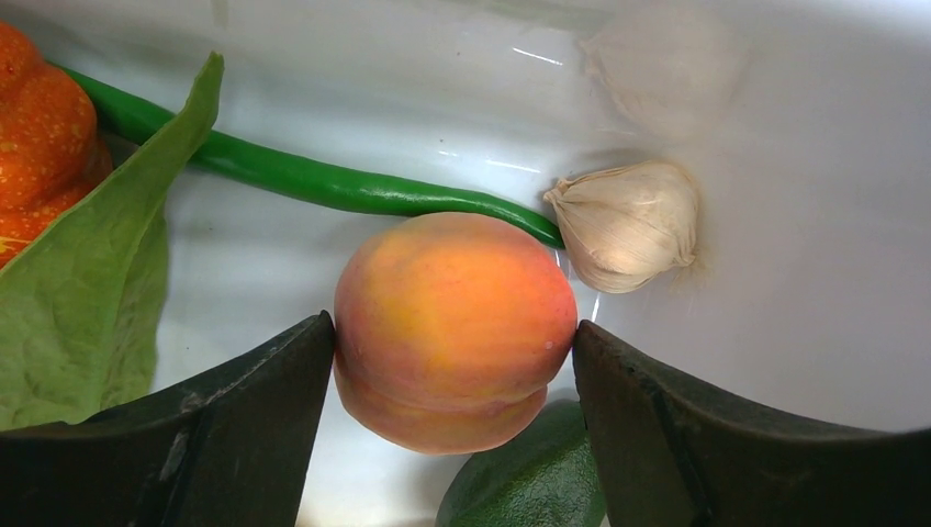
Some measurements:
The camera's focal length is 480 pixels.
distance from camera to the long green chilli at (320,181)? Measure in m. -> ~0.162 m
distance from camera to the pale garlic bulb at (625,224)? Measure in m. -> ~0.156 m
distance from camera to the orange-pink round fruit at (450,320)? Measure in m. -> ~0.116 m
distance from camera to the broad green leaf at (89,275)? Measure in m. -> ~0.134 m
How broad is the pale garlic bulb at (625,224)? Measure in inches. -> ~1.8 in
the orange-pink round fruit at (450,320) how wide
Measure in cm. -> ~6.4 cm
